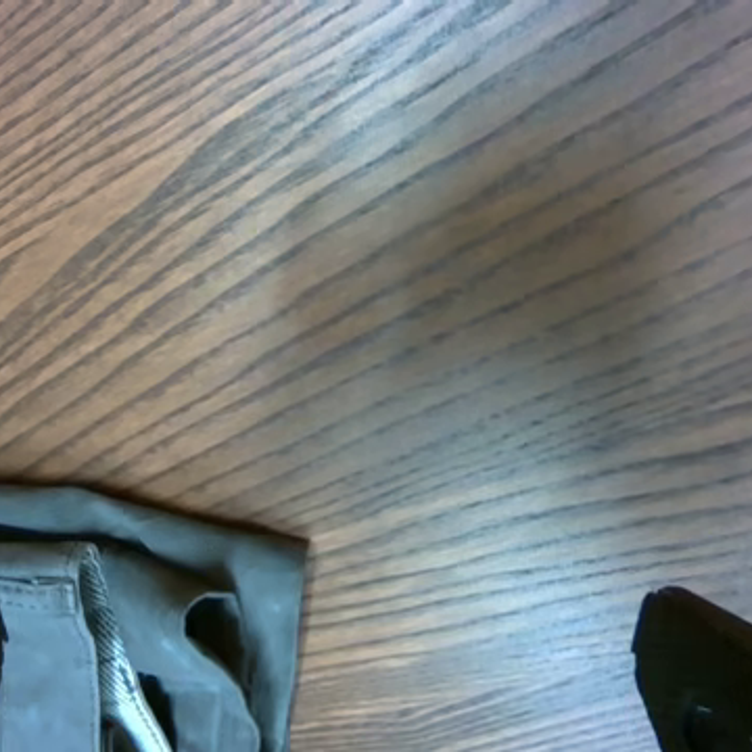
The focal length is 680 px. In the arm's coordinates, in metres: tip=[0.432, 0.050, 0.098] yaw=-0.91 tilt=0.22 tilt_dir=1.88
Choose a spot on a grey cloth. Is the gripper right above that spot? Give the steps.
Grey cloth: pixel (205, 581)
Going straight down, the gripper lands at: (396, 373)
Gap right in the picture ≈ -0.058 m
Gap up in the picture ≈ -0.075 m
Picture right, in the arm's axes = (cos(yaw), sin(yaw)) = (cos(-0.91), sin(-0.91)) = (0.614, -0.790)
Picture up, in the arm's axes = (-sin(yaw), cos(yaw)) = (0.790, 0.614)
Move = gap right × picture right + gap up × picture up = -0.058 × (0.614, -0.790) + (-0.075) × (0.790, 0.614) = (-0.095, 0.000) m
Target = tip + move = (0.432, 0.050) + (-0.095, 0.000) = (0.337, 0.050) m
Length of the move = √((-0.095)² + 0.000²) = 0.095 m
Lined up (within 0.02 m)? 0.095 ≥ 0.02, so no
